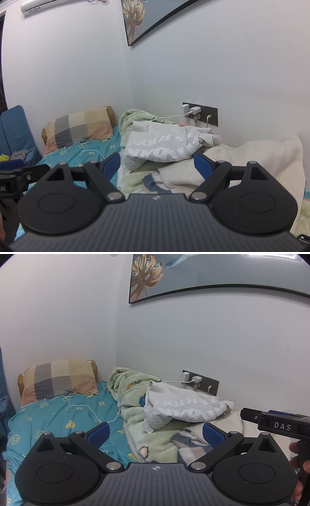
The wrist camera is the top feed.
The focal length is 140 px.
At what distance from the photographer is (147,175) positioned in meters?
0.44

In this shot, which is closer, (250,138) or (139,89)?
(250,138)

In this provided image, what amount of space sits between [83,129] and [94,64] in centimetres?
75.2

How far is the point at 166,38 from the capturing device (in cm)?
84.2

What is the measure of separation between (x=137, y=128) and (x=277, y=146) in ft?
1.66

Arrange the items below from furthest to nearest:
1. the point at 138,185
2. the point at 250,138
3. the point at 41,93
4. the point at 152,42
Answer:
the point at 41,93 → the point at 152,42 → the point at 250,138 → the point at 138,185

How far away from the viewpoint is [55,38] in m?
1.15

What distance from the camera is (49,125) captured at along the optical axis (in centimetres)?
123.5

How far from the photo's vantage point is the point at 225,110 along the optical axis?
24.68 inches

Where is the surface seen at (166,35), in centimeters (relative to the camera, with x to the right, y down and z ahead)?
(6.0, -56.6, 83.3)

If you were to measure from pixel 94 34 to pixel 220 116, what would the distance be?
5.268 feet

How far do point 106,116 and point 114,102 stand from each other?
266 millimetres

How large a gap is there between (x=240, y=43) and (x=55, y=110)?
5.730 feet

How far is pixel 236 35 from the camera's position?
1.505ft

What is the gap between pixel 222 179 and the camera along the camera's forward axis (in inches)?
2.77

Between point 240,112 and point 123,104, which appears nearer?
point 240,112

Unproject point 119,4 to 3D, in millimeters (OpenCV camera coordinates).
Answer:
(-447, -1395, 1265)

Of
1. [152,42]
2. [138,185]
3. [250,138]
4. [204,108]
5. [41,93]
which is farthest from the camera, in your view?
[41,93]

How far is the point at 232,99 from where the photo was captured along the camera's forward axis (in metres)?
0.58

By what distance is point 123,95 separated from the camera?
1.68 meters

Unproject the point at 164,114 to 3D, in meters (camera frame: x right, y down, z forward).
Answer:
(0.054, -0.058, 1.158)

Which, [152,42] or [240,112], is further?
[152,42]

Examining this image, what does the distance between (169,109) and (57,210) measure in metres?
1.05
